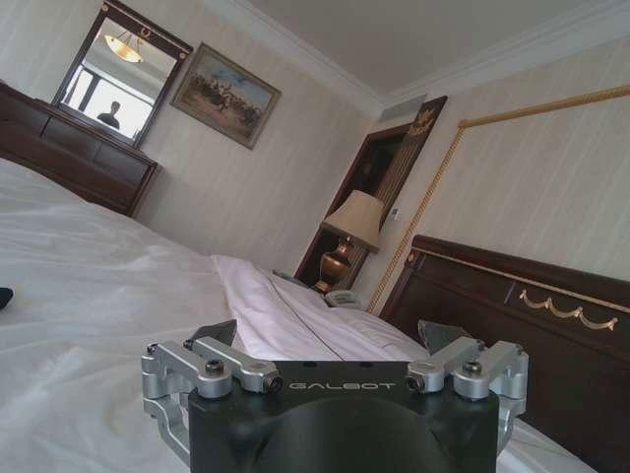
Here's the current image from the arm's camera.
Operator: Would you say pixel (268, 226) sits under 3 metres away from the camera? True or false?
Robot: false
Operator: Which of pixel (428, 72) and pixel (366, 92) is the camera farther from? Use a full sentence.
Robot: For pixel (428, 72) versus pixel (366, 92), the deeper object is pixel (366, 92).
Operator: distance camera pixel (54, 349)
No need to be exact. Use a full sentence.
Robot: The photo places pixel (54, 349) at a depth of 0.4 metres.
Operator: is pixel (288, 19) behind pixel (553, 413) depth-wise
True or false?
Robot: true
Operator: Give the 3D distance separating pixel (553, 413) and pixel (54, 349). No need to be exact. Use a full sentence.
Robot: Measured in 3D, the distance from pixel (553, 413) to pixel (54, 349) is 1.4 metres.
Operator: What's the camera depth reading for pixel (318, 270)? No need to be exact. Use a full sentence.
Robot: From where the picture was taken, pixel (318, 270) is about 3.8 metres away.
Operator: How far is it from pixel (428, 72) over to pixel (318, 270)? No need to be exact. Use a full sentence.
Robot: In the real scene, pixel (428, 72) and pixel (318, 270) are separated by 2.0 metres, point to point.
